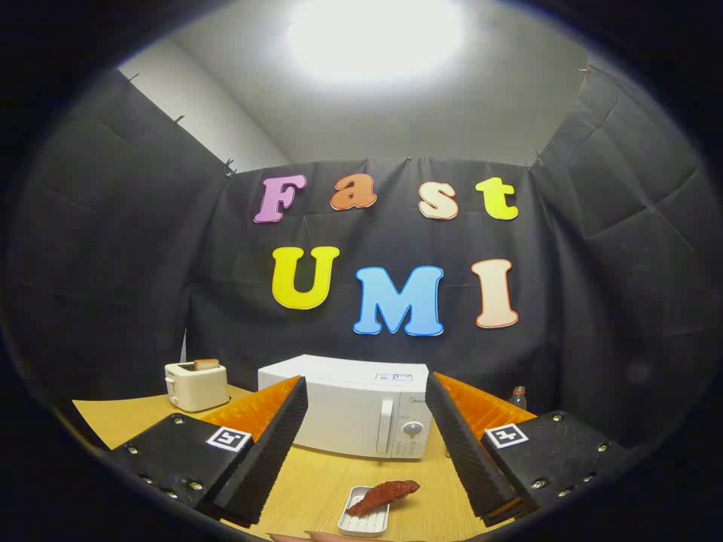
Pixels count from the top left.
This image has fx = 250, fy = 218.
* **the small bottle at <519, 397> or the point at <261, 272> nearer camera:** small bottle at <519, 397>
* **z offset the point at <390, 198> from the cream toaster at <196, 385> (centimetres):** 53.7
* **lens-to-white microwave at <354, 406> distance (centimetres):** 38.9
